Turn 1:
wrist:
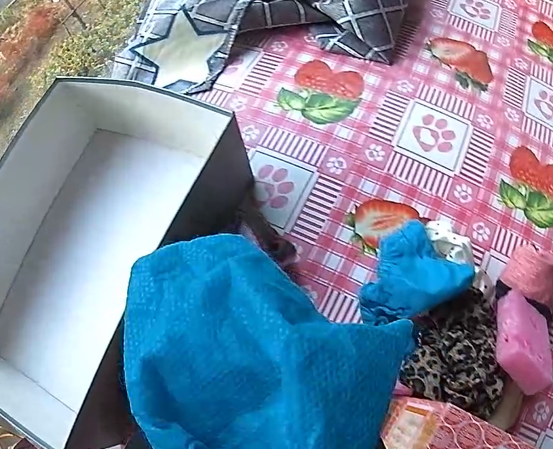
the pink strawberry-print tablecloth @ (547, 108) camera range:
38cm
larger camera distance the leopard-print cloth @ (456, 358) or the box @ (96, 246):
the box
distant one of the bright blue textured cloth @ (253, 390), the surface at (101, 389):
the surface at (101, 389)
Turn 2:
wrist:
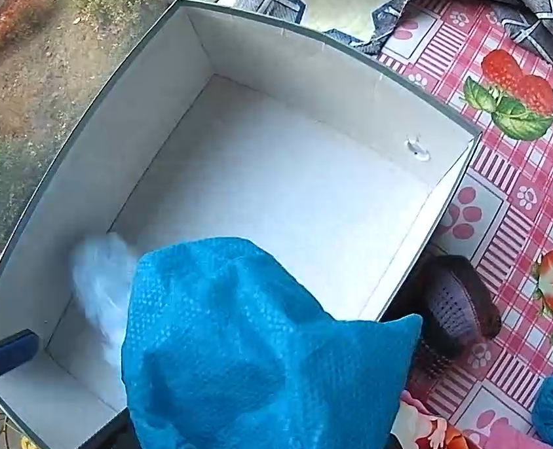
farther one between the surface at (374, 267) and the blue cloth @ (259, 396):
the surface at (374, 267)
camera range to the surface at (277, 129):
30cm
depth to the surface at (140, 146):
29cm
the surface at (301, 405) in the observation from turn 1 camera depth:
7cm
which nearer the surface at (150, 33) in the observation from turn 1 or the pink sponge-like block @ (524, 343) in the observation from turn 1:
the pink sponge-like block @ (524, 343) in the observation from turn 1
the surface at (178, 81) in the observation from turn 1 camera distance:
43cm
